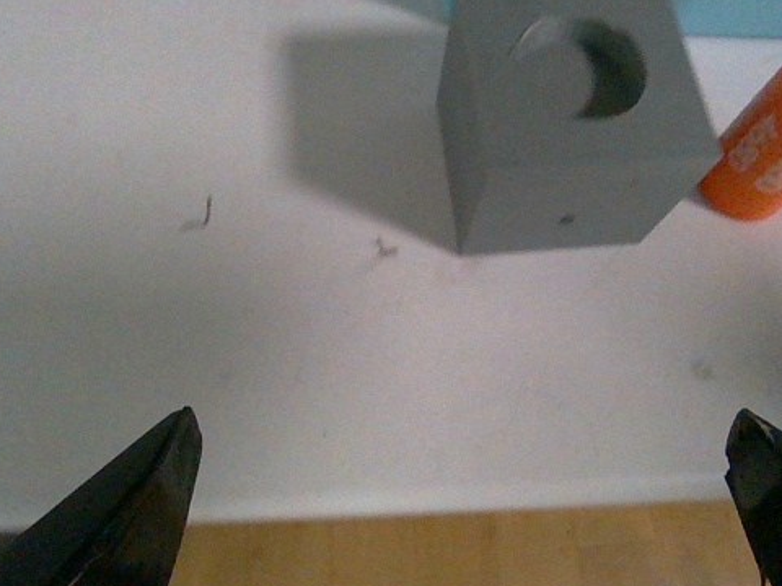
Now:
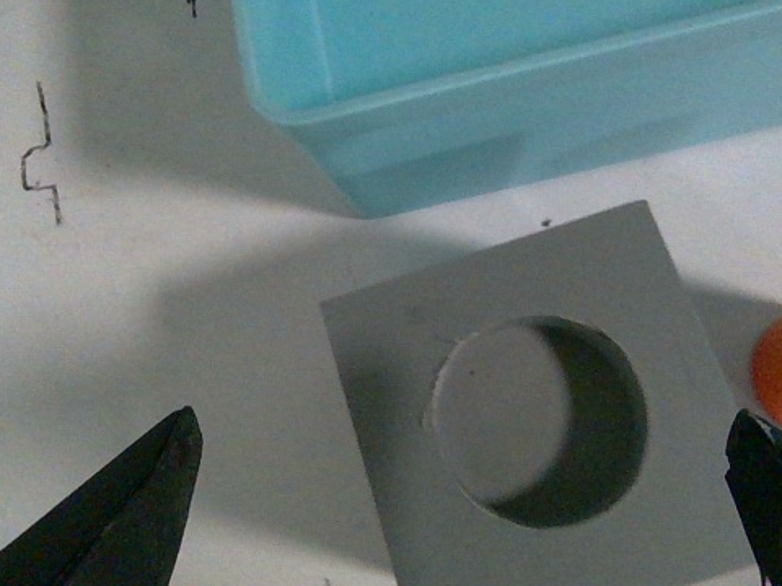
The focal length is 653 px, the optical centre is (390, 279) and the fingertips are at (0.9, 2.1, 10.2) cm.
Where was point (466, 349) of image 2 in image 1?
[542, 28]
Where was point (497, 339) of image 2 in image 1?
[558, 45]
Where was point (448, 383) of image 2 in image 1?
[526, 45]
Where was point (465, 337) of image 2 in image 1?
[542, 18]
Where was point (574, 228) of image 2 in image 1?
out of view
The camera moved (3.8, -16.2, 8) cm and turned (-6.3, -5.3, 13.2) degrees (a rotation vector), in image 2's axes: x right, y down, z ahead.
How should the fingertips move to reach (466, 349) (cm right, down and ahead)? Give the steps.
Match in image 1: (542, 28)
Lens distortion: small
Without the rotation = (542, 28) rotated by (6.3, 5.3, -13.2) degrees = (541, -103)
Parallax in y = -103 - 349 = -452 px
Pixels from centre = -103 - 279 = -382 px
Depth = (focal length * move down - pixels from centre * move ahead) / parallax = (653 * (-16.2) - (-382) * 8) / (-452) = (-10578.6 - (-3056)) / (-452) = -7522.6 / (-452) = 16.6 cm
Right of the camera = (x - centre x) * depth / focal length = (466 - 390) * 16.6 / 653 = 1.9 cm
Down from the camera = (y - centre y) * depth / focal length = (349 - 279) * 16.6 / 653 = 1.8 cm
Offset = (right, down, depth) - fingertips = (1.9, 1.8, 16.6) - (0.9, 2.1, 10.2) = (1.0, -0.3, 6.4) cm
Between the fingers? no
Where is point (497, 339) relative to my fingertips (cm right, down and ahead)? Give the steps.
Match in image 1: (558, 45)
Lens distortion: small
Without the rotation = (558, 45) rotated by (6.3, 5.3, -13.2) degrees = (562, -89)
Parallax in y = -89 - 339 = -428 px
Pixels from centre = -89 - 279 = -368 px
Depth = (focal length * move down - pixels from centre * move ahead) / parallax = (653 * (-16.2) - (-368) * 8) / (-428) = (-10578.6 - (-2944)) / (-428) = -7634.6 / (-428) = 17.8 cm
Right of the camera = (x - centre x) * depth / focal length = (497 - 390) * 17.8 / 653 = 2.9 cm
Down from the camera = (y - centre y) * depth / focal length = (339 - 279) * 17.8 / 653 = 1.6 cm
Offset = (right, down, depth) - fingertips = (2.9, 1.6, 17.8) - (0.9, 2.1, 10.2) = (2.0, -0.5, 7.6) cm
Between the fingers? no
